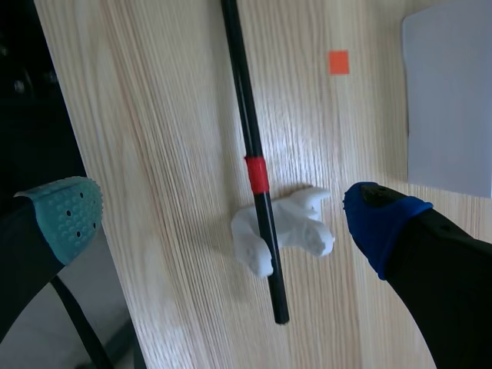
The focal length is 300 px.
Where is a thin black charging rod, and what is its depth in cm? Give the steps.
Pixel: (247, 124)
Edge pixels: (246, 163), (264, 160)
Span in pixels = √((264 − 246)² + (163 − 160)²) = 18 px
Physical span ≈ 1.3 cm
Depth = focal length × physical span ÷ span in pixels = 300 × 1.3 ÷ 18 = 21.7 cm
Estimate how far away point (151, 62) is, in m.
0.199
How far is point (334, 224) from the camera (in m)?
0.278
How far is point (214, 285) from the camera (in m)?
0.243
